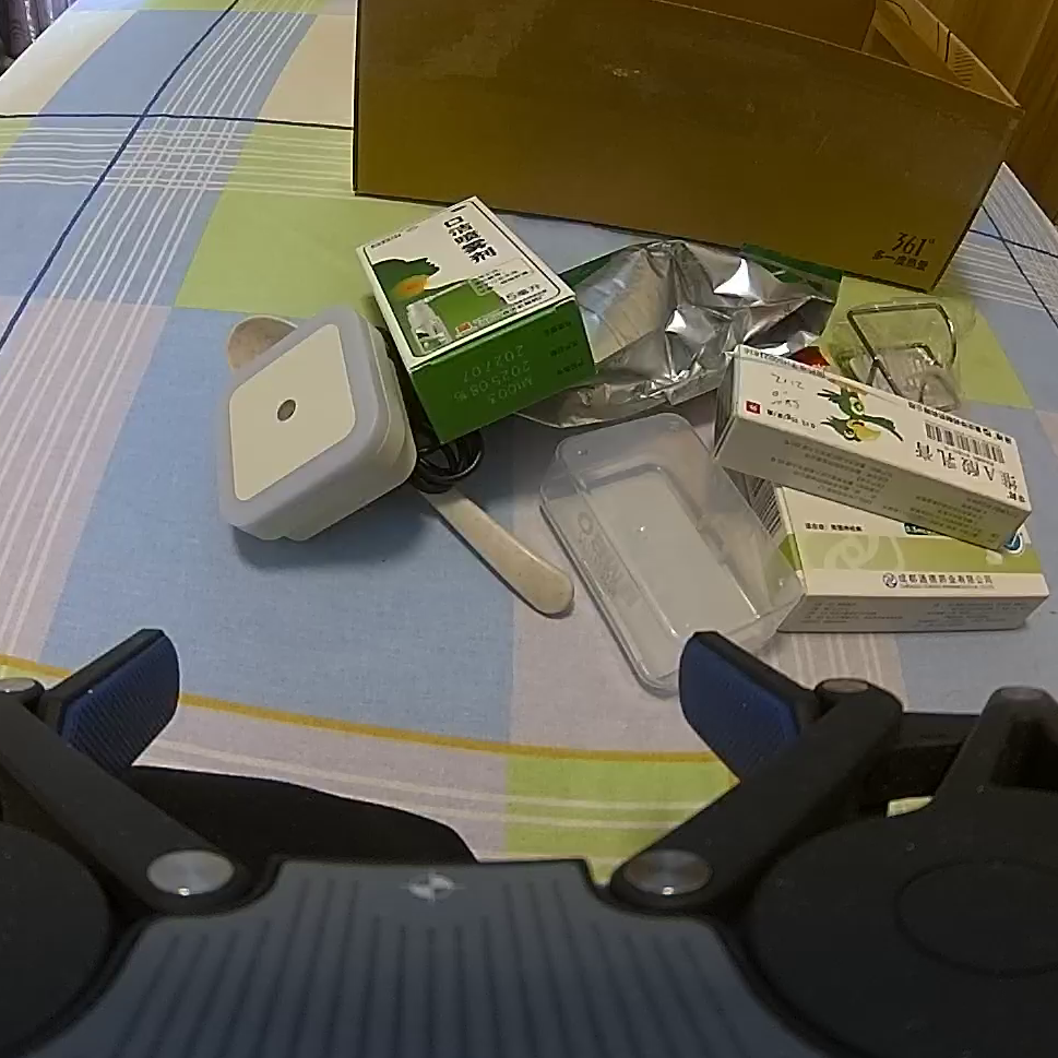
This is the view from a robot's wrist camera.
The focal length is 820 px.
Let me know the depth of the white box seen at (x=801, y=428). -> 0.266 m
camera to the carton seen at (x=486, y=329) distance pls -> 0.252 m
Which has the larger distance to the camera, the brown cardboard box seen at (x=565, y=54) or the green bird seen at (x=856, y=428)? -> the brown cardboard box
